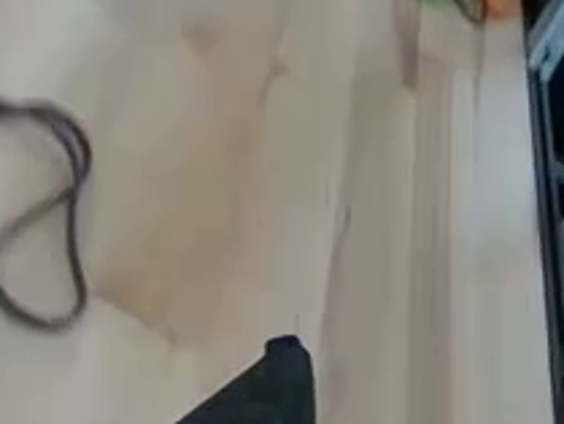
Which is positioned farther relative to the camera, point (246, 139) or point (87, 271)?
point (246, 139)

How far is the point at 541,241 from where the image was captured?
479mm

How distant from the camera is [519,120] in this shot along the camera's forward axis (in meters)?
0.534

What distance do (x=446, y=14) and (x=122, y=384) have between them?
35.2cm

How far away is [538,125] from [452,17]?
0.288ft

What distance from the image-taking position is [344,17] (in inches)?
18.14

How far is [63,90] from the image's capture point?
31.9 centimetres

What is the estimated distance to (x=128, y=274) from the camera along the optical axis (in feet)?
0.974

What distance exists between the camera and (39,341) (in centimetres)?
26.6

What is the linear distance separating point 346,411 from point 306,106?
14.5 centimetres

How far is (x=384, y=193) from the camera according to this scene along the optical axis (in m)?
0.409

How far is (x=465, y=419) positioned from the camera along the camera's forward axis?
1.203 ft

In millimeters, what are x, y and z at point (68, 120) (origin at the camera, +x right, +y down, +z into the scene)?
(-73, -32, 313)

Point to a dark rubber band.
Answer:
[63, 128]

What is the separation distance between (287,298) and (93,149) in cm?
9.0

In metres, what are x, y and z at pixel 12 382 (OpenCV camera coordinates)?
(-0.076, 0.048, 0.255)

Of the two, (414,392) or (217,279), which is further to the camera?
(414,392)

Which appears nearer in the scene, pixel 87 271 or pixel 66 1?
pixel 87 271
